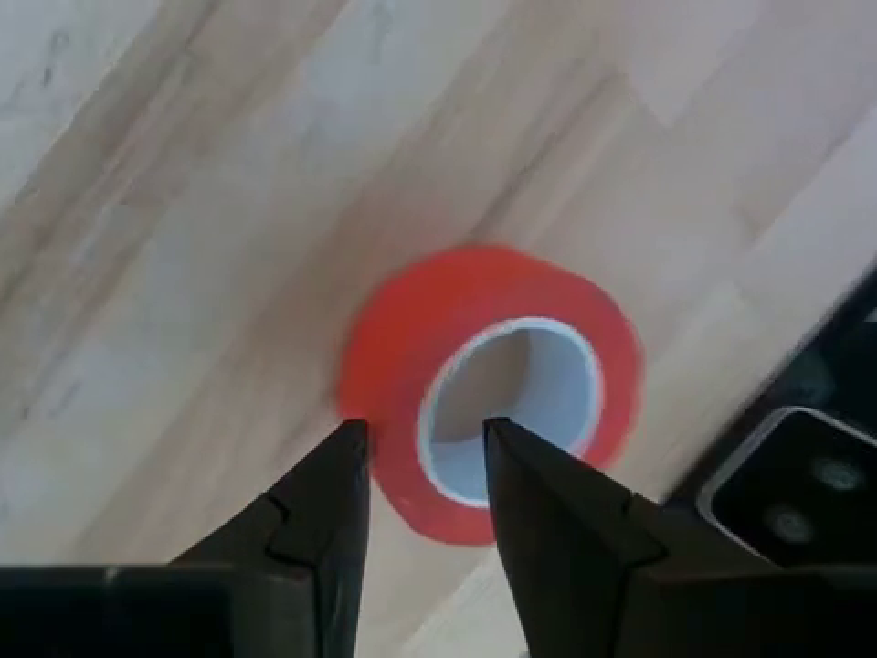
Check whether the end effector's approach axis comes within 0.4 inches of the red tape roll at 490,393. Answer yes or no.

no

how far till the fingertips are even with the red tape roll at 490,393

1.4 inches

